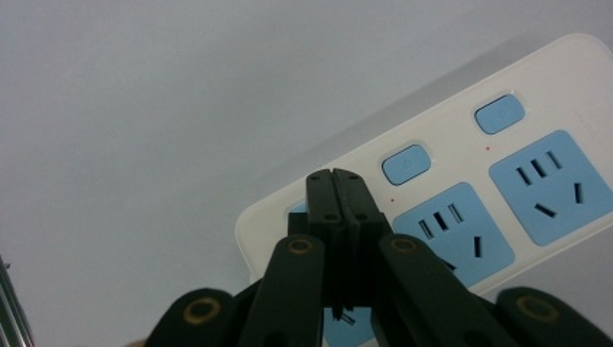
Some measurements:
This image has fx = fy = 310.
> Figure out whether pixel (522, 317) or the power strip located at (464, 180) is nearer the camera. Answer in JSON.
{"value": "pixel (522, 317)"}
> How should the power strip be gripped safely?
By its casing, keeping clear of the slots.
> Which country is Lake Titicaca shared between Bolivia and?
Peru
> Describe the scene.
A white power strip with blue sockets and blue switches lies at an angle on a plain pale grey surface. A black gripper reaches in from the bottom and hides part of it. Something thin and shiny shows at the lower left edge.
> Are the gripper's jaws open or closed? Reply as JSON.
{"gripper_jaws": "closed"}
